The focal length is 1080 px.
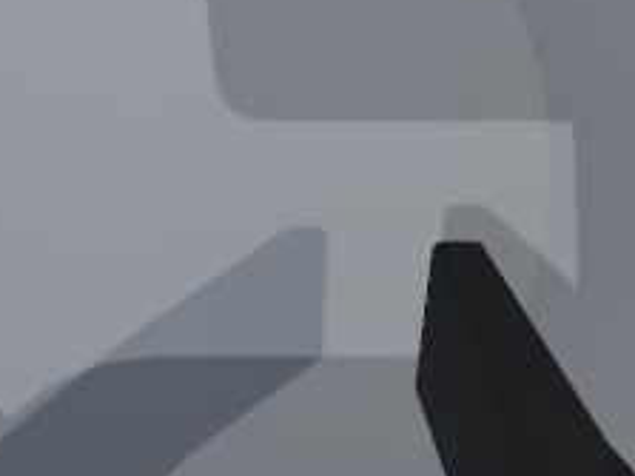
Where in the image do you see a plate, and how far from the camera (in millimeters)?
[115, 98], 125 millimeters

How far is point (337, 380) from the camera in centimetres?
14.8

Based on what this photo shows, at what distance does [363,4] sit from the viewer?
0.12 meters

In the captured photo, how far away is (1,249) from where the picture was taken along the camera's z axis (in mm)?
133

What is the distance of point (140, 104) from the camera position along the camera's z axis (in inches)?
4.93
